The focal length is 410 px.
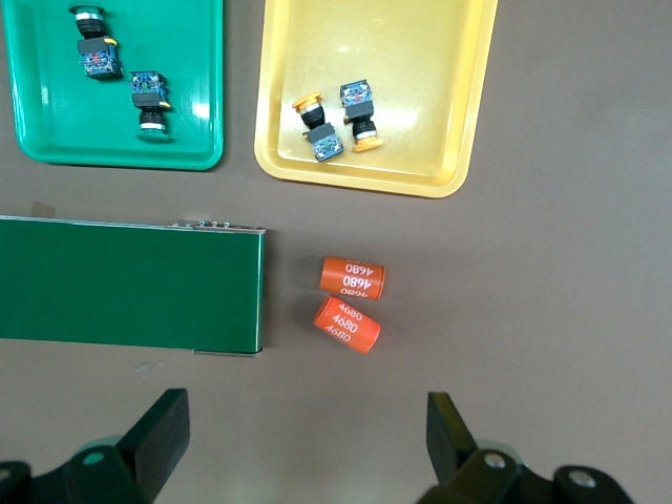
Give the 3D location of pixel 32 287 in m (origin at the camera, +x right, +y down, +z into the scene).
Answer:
(-0.370, 0.040, 0.485)

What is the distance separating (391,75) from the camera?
0.50 metres

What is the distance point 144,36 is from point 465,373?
24.41 inches

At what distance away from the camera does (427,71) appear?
503 millimetres

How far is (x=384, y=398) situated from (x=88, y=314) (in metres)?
0.41

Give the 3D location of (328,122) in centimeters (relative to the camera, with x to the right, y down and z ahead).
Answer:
(-1.3, -15.8, 48.9)

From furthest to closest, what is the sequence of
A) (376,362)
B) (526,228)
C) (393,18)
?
(376,362) → (526,228) → (393,18)

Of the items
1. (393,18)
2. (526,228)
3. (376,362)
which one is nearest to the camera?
(393,18)

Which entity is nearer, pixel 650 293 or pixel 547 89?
pixel 547 89

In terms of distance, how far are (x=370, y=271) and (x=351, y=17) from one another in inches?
12.31

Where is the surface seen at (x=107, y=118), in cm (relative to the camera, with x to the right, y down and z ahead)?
(-29.6, -17.4, 51.6)

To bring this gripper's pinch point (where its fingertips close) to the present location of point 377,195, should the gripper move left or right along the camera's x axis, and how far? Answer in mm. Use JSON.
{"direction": "right", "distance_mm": 62}

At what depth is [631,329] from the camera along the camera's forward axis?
57.6 cm

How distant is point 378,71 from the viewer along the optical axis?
0.50 meters

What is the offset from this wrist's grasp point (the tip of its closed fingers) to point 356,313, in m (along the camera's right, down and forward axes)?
(0.034, 0.019, 0.374)

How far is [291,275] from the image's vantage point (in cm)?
55.8

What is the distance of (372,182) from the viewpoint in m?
0.51

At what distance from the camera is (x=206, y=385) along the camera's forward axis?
1.936 ft

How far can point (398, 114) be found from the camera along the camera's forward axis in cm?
51.4

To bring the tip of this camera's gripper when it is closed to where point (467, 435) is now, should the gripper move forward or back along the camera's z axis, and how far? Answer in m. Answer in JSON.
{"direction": "back", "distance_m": 0.046}

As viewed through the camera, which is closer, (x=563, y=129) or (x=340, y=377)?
(x=563, y=129)

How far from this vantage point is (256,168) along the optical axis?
52.9cm

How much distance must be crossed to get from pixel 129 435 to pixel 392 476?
601 mm

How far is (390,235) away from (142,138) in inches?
13.64

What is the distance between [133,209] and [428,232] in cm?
39.6

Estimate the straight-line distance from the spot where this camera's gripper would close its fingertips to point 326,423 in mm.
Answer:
481
